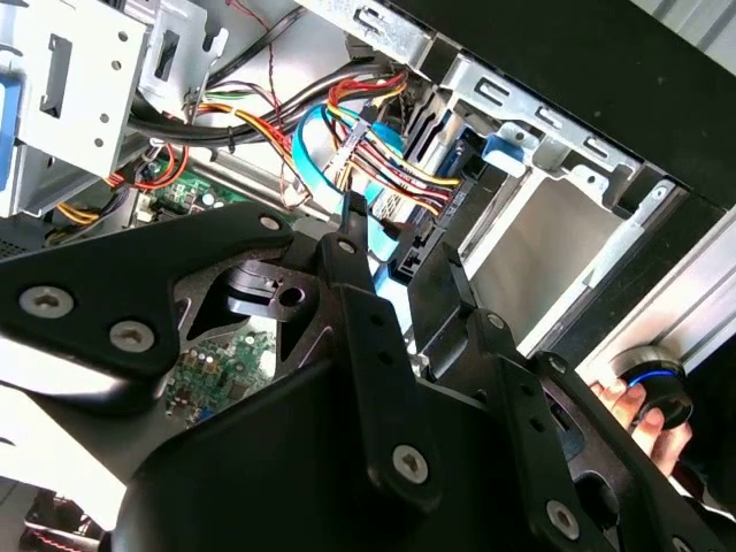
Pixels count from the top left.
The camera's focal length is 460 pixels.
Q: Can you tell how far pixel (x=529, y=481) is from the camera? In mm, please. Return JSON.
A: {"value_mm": 73}
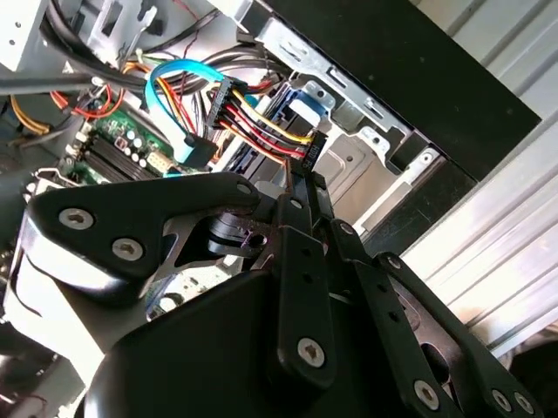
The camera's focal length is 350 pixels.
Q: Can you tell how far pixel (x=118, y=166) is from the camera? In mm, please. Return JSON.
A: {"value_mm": 357}
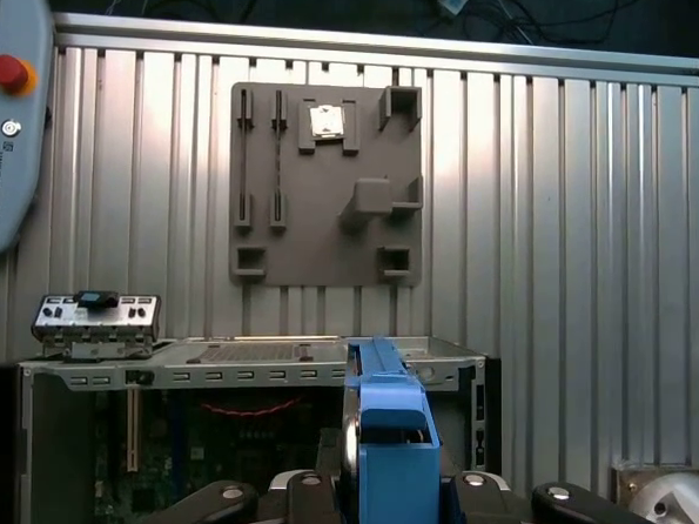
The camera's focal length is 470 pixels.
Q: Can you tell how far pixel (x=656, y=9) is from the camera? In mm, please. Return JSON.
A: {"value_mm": 1511}
